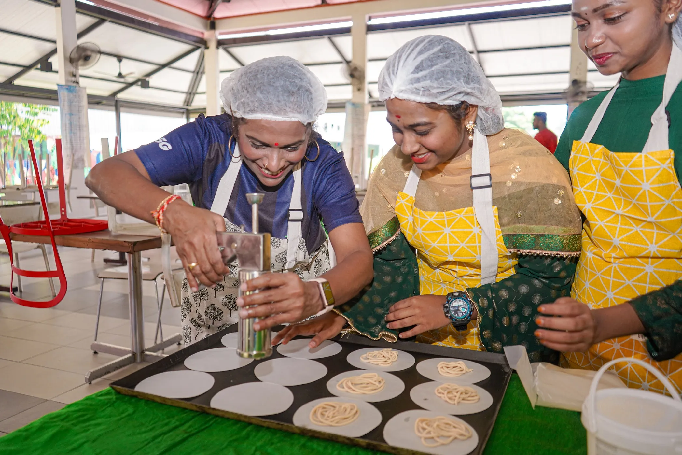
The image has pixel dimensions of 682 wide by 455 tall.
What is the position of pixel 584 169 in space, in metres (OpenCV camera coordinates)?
(0.73, -0.17, 1.46)

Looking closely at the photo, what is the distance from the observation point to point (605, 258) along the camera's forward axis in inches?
55.4

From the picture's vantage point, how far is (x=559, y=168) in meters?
1.54

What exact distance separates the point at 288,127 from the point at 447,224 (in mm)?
596

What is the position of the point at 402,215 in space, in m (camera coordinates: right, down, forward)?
(0.21, -0.04, 1.69)

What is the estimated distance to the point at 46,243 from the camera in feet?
9.91

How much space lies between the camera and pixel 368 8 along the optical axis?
9.19 metres

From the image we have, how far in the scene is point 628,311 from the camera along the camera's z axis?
4.06 ft

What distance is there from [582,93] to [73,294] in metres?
7.60

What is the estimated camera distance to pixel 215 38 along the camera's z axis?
1054 centimetres

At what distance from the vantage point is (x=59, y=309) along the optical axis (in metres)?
4.68

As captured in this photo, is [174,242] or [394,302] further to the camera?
[394,302]

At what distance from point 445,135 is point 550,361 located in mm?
798

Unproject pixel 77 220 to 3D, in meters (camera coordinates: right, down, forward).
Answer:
(-1.90, -0.05, 3.52)

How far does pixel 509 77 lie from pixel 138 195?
9399 mm

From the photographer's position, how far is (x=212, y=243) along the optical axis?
42.9 inches

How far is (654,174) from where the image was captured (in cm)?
129

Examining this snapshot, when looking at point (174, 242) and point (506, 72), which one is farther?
point (506, 72)

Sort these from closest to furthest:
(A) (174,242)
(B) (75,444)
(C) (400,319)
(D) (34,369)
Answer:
(B) (75,444) → (A) (174,242) → (C) (400,319) → (D) (34,369)

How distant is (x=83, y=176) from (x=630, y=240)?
8.67m

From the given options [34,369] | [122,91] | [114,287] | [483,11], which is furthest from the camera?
[122,91]

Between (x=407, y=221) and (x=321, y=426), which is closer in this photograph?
(x=321, y=426)

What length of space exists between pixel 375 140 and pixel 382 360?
9141mm
